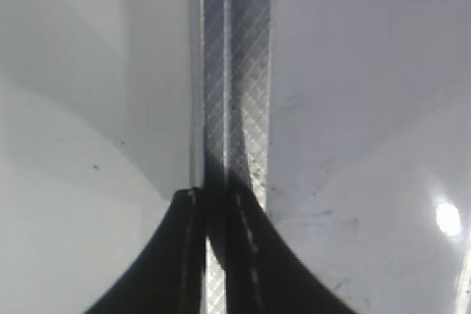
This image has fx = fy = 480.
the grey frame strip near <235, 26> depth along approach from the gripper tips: 0.8 cm.
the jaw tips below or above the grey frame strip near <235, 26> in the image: Below.
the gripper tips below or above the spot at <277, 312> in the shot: Above.
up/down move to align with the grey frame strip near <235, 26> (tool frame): 5.2 cm up.
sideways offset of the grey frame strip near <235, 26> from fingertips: 0.4 cm to the right.
